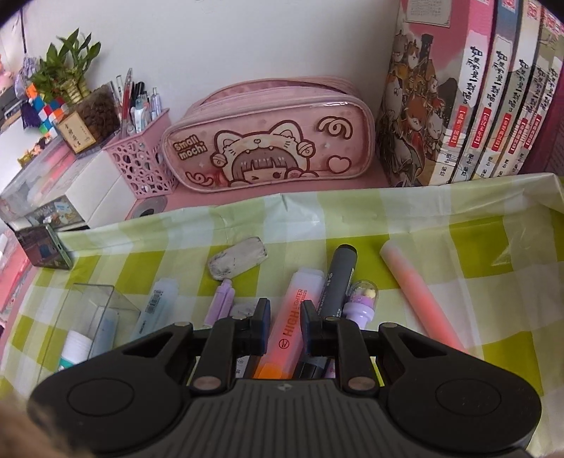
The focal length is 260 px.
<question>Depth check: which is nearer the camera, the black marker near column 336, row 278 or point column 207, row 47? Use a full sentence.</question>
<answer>Of the black marker near column 336, row 278 and point column 207, row 47, the camera is closer to the black marker near column 336, row 278.</answer>
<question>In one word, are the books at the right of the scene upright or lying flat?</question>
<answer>Upright</answer>
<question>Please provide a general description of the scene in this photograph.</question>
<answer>Various pens and other stationery items lie on a checked cloth in pale green, yellow and white. Behind them are a pink case, a row of books and a pink basket holding writing implements. The dark jaws of a gripper extend into view from the bottom of the image.</answer>
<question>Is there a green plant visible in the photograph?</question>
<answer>Yes, a green plant is visible.</answer>
